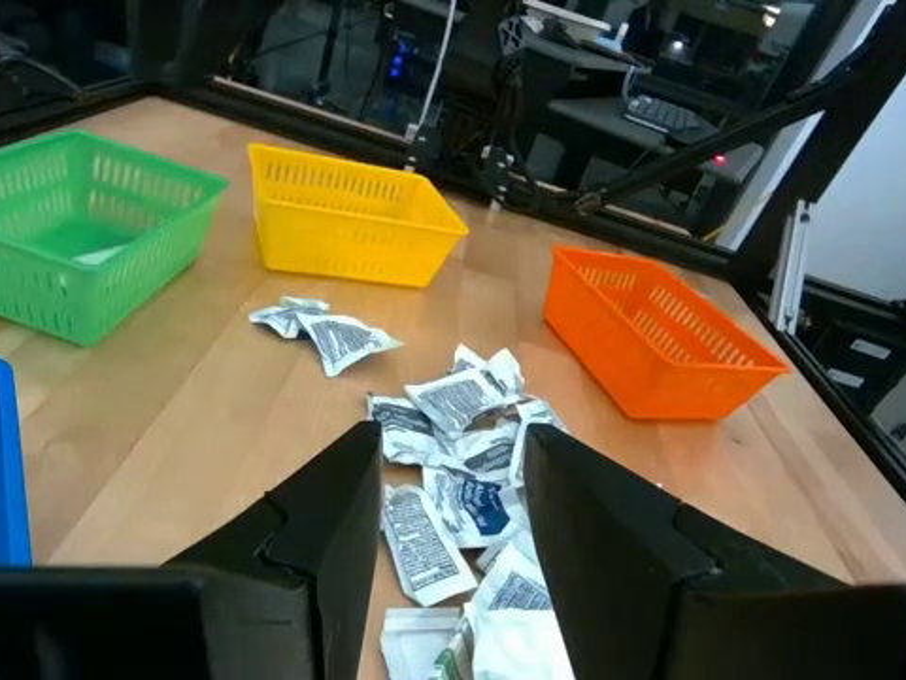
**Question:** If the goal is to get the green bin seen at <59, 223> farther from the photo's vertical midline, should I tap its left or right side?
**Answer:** right

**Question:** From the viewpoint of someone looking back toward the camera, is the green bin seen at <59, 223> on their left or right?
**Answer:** right

